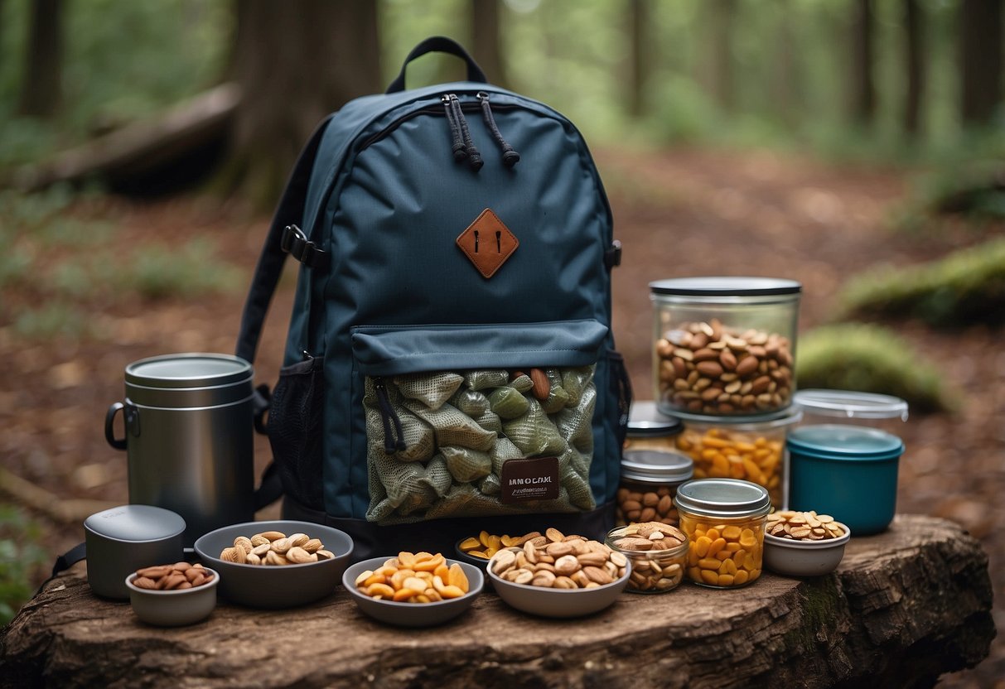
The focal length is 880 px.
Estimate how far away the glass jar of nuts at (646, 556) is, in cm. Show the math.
Edge pixels: (605, 542), (688, 542)
Actual size ≈ 19.1 cm
Apparent size = 688 - 605 = 83 px
Distance from the camera = focal length × actual size / apparent size = 880 × 19.1 / 83 = 202.5 cm
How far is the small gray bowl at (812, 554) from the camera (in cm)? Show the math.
Edge pixels: (763, 555), (844, 553)
Actual size ≈ 19.6 cm
Apparent size = √((844 - 763)² + (555 - 553)²) = 81 px
Distance from the camera = focal length × actual size / apparent size = 880 × 19.6 / 81 = 212.9 cm
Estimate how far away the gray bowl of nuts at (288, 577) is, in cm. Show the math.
Edge pixels: (193, 547), (354, 547)
Actual size ≈ 35.3 cm
Apparent size = 354 - 193 = 161 px
Distance from the camera = focal length × actual size / apparent size = 880 × 35.3 / 161 = 192.9 cm
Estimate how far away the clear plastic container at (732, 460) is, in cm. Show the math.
Edge pixels: (681, 418), (801, 418)
Actual size ≈ 34.2 cm
Apparent size = 801 - 681 = 120 px
Distance from the camera = focal length × actual size / apparent size = 880 × 34.2 / 120 = 250.8 cm
